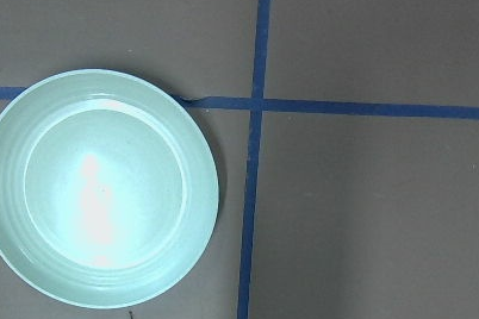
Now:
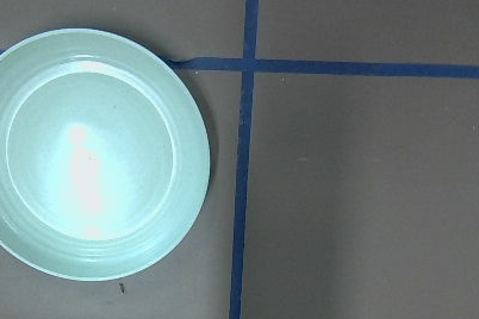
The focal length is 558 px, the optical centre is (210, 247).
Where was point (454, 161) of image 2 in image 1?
[455, 198]
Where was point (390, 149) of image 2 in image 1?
[392, 185]
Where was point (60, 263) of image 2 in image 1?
[72, 291]
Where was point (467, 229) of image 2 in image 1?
[468, 263]
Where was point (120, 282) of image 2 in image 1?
[130, 310]
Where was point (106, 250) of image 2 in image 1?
[117, 279]
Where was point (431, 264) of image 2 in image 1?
[433, 297]
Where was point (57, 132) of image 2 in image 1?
[73, 165]
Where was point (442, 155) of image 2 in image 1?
[443, 192]
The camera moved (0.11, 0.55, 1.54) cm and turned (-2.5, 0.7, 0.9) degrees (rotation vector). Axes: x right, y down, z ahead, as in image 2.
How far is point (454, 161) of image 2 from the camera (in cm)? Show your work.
Same point in image 1: (455, 198)
Lens distortion: small
Without the rotation = (455, 198) rotated by (2.5, -0.7, -0.9) degrees = (447, 170)
Shift in y = 170 - 161 = 9 px, too small to triangulate
Depth by eye ~ 46.4 cm
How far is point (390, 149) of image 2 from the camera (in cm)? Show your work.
Same point in image 1: (392, 185)
Lens distortion: small
Without the rotation = (392, 185) rotated by (2.5, -0.7, -0.9) degrees = (384, 158)
Shift in y = 158 - 149 = 9 px, too small to triangulate
Depth by eye ~ 46.0 cm
